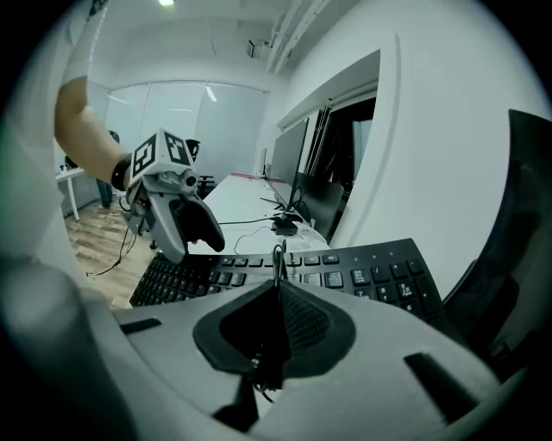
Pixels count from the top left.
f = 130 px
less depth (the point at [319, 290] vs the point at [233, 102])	The point at [319, 290].
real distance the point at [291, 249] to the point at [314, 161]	1061 millimetres.
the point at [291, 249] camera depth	463 millimetres.
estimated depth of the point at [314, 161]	1218 millimetres.
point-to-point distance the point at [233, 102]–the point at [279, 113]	884 millimetres.
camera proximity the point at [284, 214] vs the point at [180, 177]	The point at [180, 177].
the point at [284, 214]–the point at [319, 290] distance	511 millimetres.
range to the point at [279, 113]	2055 millimetres.
